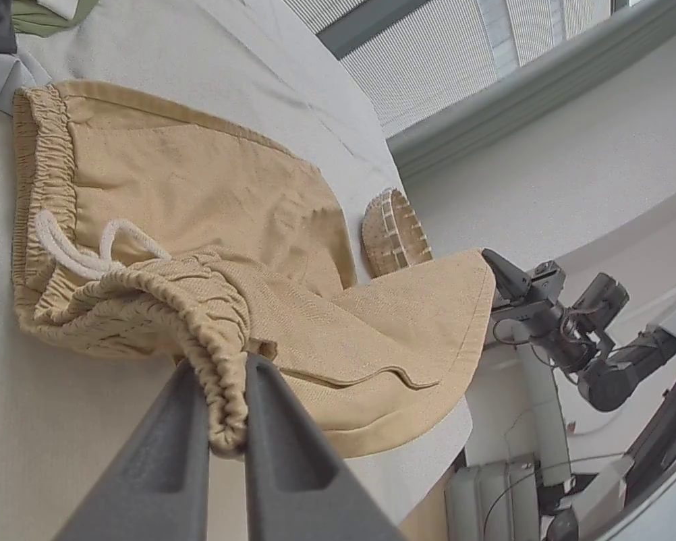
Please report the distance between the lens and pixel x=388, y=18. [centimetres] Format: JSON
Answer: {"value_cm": 121.9}
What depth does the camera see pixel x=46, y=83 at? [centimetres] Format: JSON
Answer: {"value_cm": 16.8}
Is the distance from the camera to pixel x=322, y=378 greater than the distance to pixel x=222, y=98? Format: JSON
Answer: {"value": false}
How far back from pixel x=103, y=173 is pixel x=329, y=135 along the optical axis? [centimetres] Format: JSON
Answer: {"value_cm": 56.4}
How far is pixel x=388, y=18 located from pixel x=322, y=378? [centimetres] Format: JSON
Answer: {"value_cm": 151.8}
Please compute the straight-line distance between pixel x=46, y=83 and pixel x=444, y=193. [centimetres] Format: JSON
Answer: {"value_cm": 218.3}
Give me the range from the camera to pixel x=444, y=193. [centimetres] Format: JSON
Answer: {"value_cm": 214.8}
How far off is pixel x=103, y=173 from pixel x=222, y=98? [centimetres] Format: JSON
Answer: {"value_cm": 26.4}
